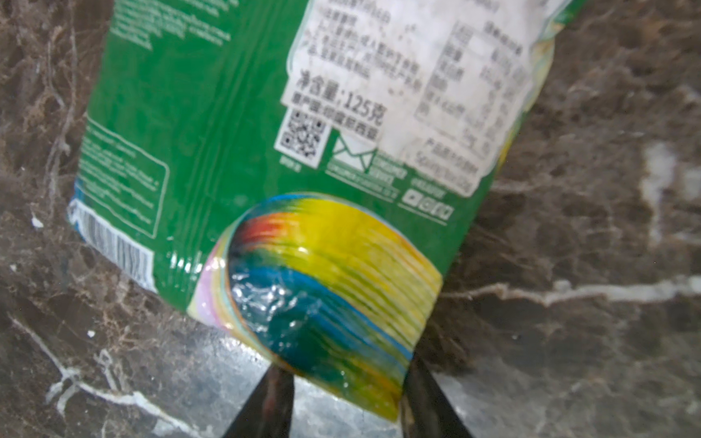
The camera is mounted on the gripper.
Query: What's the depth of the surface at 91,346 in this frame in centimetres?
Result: Somewhere near 14 centimeters.
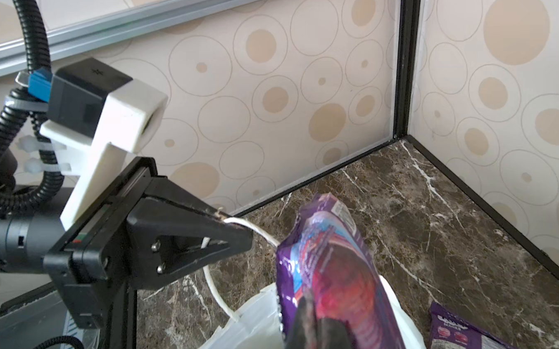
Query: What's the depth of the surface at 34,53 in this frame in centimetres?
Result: Somewhere near 18 centimeters.
